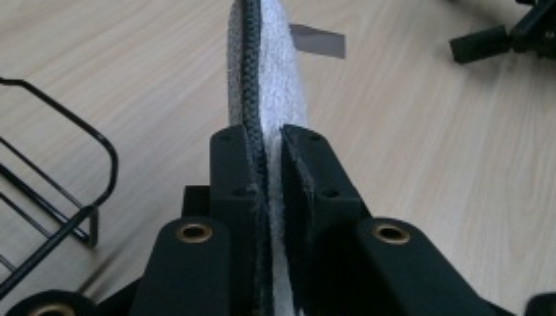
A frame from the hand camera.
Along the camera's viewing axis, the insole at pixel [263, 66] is 12.6 centimetres out.
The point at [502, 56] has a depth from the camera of 41.8 centimetres.
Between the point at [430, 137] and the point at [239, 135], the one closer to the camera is the point at [239, 135].
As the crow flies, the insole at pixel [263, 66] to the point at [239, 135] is 3.1 centimetres.
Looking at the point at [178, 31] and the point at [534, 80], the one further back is the point at [534, 80].
